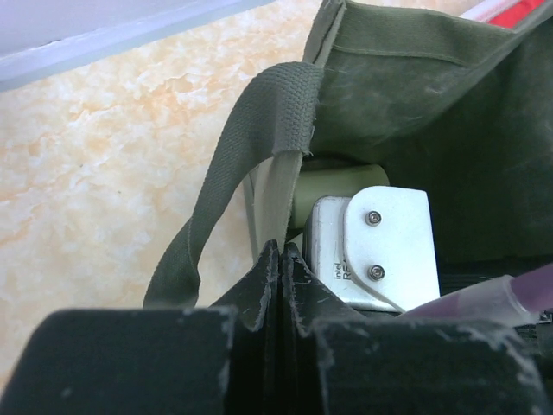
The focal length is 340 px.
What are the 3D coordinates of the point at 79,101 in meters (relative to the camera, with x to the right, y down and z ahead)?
(-0.264, -0.140, 0.439)

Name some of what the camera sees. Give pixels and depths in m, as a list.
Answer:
- strap handle (259, 130): 0.159 m

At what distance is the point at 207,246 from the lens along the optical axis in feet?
1.37

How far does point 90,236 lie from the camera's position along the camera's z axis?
400mm

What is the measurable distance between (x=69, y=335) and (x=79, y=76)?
0.52 metres

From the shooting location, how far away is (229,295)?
0.09m

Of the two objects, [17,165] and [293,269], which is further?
[17,165]

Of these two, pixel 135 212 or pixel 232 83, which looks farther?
pixel 232 83

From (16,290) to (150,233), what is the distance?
155mm

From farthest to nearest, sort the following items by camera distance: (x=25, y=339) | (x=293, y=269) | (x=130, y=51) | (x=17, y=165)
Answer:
(x=130, y=51) → (x=17, y=165) → (x=25, y=339) → (x=293, y=269)

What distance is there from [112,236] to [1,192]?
0.14 metres

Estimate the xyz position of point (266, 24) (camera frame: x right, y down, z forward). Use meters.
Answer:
(-0.022, -0.281, 0.515)

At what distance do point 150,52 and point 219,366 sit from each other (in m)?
0.53

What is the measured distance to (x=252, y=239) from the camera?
425mm

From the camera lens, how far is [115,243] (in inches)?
15.83

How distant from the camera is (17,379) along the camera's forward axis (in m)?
0.03

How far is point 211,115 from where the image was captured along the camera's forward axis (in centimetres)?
46.3

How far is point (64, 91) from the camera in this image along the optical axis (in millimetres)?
439
